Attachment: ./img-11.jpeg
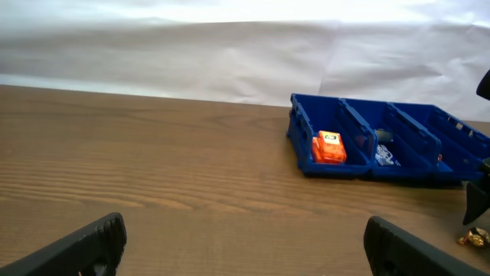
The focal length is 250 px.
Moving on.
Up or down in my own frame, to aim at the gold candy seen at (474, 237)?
down
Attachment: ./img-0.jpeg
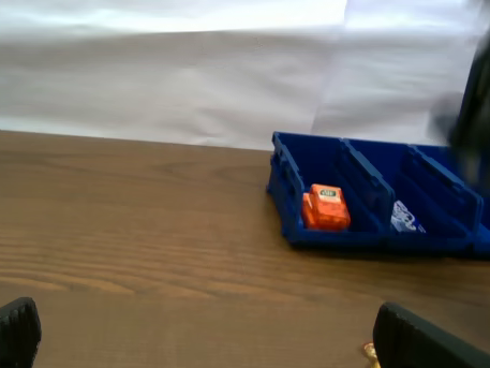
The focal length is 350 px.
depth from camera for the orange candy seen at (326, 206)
approx. 15.5 in
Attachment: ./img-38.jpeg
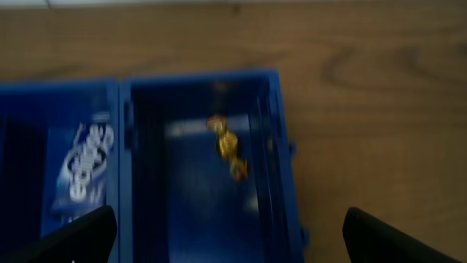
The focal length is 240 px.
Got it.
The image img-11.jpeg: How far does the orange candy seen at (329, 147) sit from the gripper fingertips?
approx. 13.0 in
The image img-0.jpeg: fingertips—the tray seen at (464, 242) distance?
approx. 15.8 in
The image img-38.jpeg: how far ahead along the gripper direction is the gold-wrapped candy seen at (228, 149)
approx. 4.2 in
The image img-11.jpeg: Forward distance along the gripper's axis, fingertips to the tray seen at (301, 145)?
approx. 11.3 in
